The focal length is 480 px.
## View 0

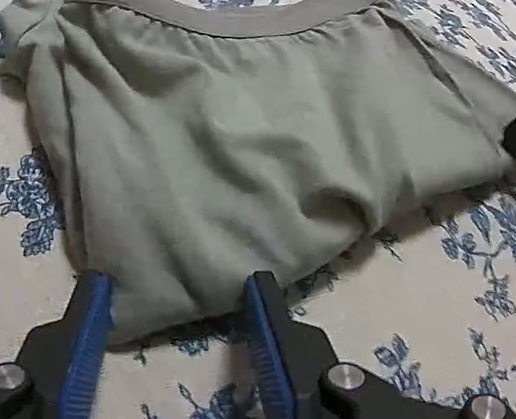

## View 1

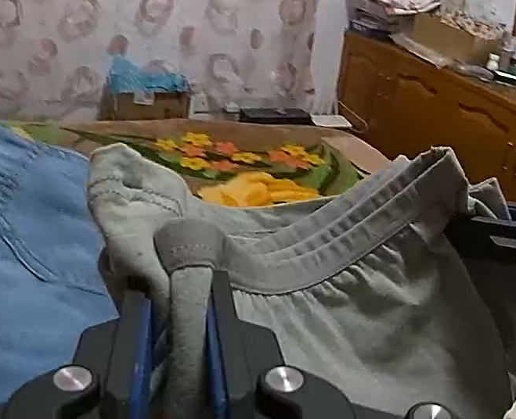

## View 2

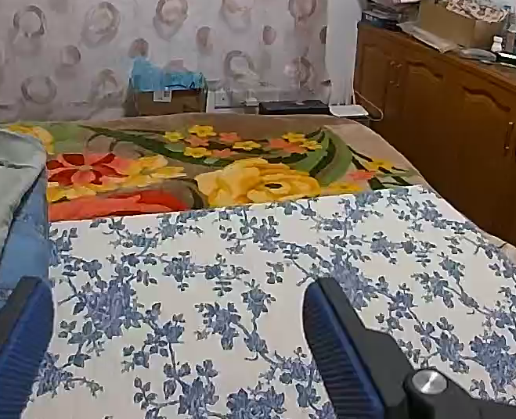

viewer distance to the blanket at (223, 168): 129.2 centimetres
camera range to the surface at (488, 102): 157.4 centimetres
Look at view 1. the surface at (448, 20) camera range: 181.0 centimetres
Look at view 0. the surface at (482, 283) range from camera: 16.7 centimetres
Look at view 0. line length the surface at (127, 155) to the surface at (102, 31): 5.4 centimetres
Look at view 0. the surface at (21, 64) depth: 16.8 centimetres
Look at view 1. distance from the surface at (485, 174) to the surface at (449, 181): 159.3 centimetres
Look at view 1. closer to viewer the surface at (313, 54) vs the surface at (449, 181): the surface at (449, 181)
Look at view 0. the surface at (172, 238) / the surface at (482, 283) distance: 11.7 centimetres
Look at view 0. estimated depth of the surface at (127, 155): 13.5 centimetres
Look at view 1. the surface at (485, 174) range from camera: 160.7 centimetres
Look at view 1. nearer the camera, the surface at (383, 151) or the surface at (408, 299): the surface at (408, 299)
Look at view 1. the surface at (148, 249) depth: 11.4 centimetres
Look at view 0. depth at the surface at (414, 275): 16.2 centimetres
